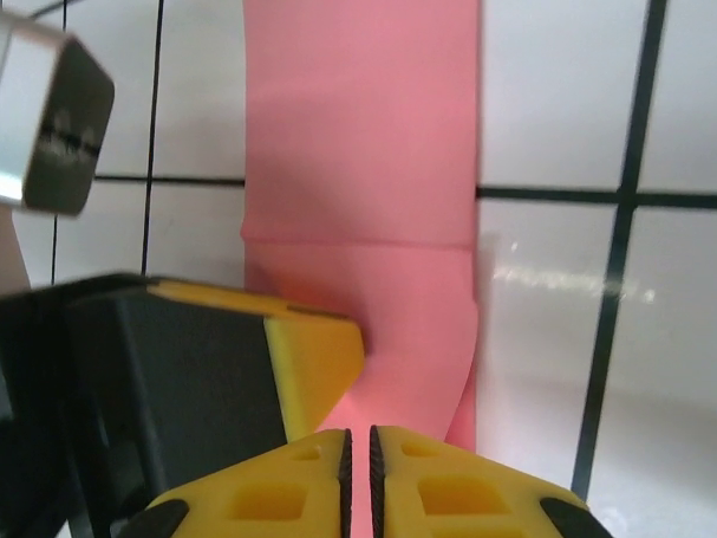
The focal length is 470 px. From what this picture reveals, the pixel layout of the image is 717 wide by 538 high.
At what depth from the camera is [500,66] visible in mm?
127

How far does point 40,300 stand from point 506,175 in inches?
4.68

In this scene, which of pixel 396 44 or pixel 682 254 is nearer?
pixel 682 254

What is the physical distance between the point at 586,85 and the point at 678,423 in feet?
0.268

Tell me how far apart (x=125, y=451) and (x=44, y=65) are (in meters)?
0.090

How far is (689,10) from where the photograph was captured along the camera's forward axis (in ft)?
0.339

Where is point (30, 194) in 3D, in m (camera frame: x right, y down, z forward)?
(-0.075, -0.017, 0.104)

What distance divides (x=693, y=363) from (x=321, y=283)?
10.6 centimetres

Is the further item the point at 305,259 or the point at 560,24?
the point at 305,259

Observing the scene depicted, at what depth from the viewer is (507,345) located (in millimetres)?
125

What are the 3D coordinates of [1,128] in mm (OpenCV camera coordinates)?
(-77, -30, 99)

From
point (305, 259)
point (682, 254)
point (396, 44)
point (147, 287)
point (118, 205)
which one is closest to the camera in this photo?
point (682, 254)

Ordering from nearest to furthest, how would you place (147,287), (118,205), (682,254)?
(682,254)
(147,287)
(118,205)

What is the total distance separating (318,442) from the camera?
81mm

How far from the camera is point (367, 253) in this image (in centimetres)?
15.1

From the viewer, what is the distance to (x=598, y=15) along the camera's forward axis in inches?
4.46

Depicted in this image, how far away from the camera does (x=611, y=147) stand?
0.111 meters

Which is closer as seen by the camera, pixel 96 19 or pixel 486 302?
pixel 486 302

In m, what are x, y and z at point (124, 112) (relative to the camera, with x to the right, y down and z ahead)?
(-0.118, -0.079, 0.234)

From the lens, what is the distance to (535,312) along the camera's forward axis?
0.121m

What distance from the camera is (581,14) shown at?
0.115 m

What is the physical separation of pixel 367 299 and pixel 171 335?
0.064 meters

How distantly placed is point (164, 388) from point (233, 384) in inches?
0.62
